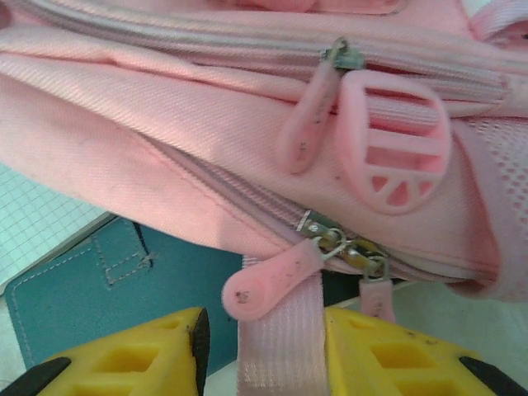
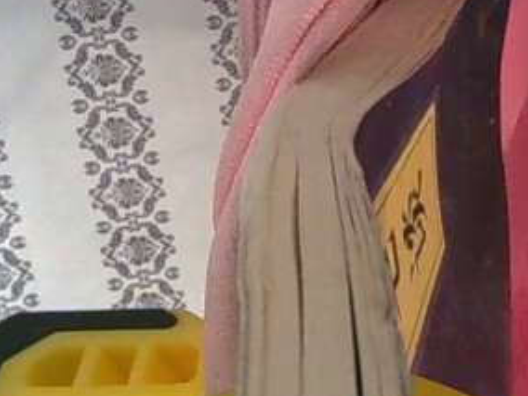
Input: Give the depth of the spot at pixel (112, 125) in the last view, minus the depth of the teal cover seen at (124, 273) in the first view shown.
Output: 55.9 cm
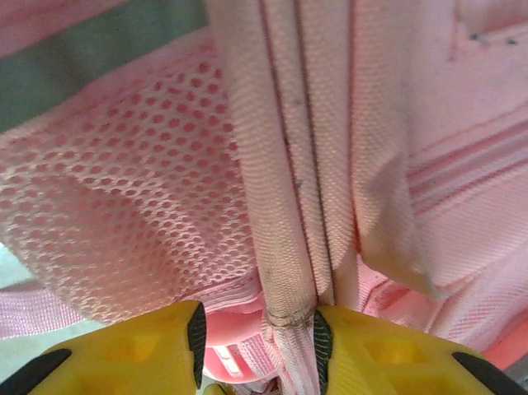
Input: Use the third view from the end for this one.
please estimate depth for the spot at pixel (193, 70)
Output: 9.0 cm
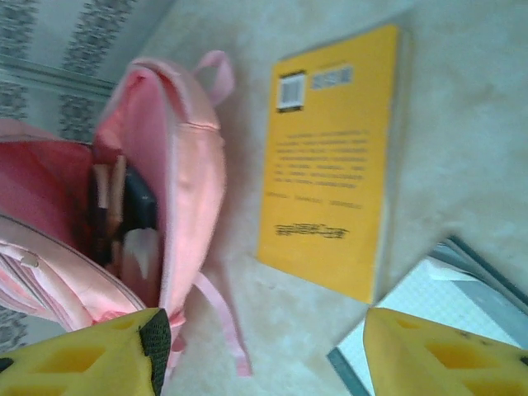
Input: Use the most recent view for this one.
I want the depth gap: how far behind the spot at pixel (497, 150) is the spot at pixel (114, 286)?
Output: 9.0 cm
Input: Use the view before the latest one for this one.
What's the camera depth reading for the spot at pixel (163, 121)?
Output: 8.1 cm
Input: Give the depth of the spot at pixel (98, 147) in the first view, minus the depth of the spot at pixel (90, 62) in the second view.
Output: -59.7 cm
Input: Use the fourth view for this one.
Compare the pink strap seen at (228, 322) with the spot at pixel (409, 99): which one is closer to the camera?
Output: The spot at pixel (409, 99)
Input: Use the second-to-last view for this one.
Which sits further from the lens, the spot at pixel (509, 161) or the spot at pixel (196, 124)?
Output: The spot at pixel (509, 161)
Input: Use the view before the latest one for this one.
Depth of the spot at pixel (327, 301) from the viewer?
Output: 9.9 cm
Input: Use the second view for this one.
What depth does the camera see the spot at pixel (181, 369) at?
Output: 15.0 cm
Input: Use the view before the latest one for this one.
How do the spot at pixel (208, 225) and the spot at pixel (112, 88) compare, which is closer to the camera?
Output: The spot at pixel (112, 88)
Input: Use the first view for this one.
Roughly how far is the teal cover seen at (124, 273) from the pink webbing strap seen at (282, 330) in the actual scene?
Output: 9.2 cm
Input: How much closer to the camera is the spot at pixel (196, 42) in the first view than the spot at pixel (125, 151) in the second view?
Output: 62.6 cm
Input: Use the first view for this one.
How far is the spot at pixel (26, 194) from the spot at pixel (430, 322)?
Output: 21.8 cm
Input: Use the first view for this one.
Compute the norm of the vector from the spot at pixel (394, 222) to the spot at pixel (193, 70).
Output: 7.3 cm
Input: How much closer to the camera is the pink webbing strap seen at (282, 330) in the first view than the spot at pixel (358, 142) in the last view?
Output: 16.9 cm
